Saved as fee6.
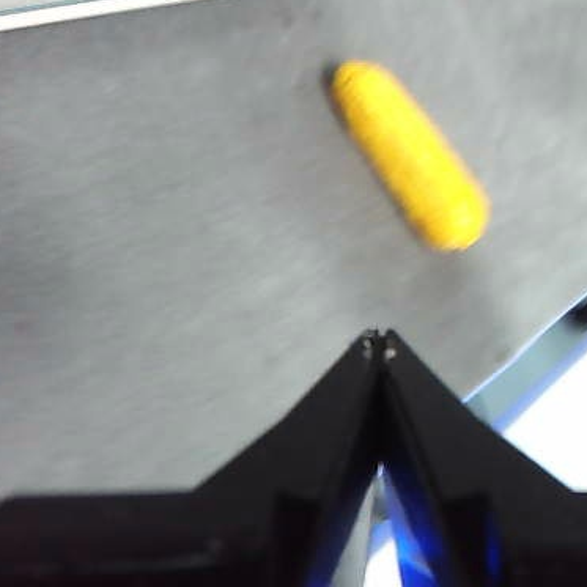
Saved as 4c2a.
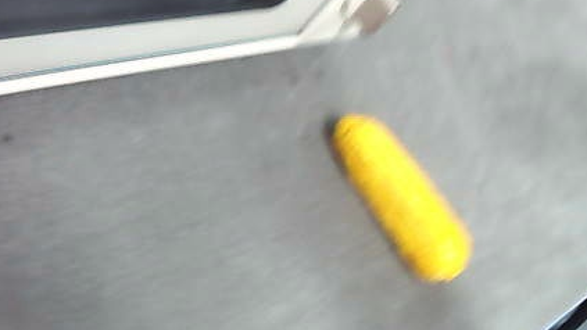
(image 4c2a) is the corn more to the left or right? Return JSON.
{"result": "right"}
